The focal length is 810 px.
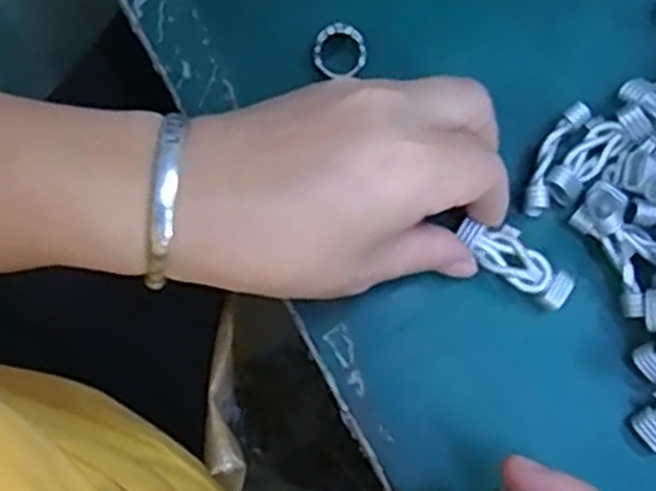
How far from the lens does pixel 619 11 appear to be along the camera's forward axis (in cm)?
32.0

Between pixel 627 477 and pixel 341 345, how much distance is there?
114mm

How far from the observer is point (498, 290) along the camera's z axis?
0.306 m

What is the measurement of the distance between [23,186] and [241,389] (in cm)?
57.8

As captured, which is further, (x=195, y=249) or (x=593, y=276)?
(x=593, y=276)

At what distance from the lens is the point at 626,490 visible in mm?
299

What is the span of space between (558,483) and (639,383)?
0.078 m

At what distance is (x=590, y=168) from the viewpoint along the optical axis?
30.8cm

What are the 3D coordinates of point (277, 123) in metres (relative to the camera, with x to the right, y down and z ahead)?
(-0.015, -0.038, 0.249)

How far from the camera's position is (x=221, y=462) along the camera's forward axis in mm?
493

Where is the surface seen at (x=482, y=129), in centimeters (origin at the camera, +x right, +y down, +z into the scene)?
(5.2, -3.9, 27.5)

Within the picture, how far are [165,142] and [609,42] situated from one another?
0.181m

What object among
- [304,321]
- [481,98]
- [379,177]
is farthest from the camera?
[304,321]

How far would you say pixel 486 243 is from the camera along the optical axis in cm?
29.6

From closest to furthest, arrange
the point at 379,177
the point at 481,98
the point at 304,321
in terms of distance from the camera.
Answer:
the point at 379,177 → the point at 481,98 → the point at 304,321

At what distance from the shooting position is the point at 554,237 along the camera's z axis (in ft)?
1.020

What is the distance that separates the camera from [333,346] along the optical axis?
303 mm

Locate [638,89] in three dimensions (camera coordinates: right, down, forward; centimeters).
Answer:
(11.7, -5.9, 30.7)

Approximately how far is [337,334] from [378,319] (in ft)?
0.054

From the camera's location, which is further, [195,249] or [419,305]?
[419,305]

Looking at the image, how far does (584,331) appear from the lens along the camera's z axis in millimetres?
301

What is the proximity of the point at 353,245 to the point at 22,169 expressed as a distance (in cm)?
10.0
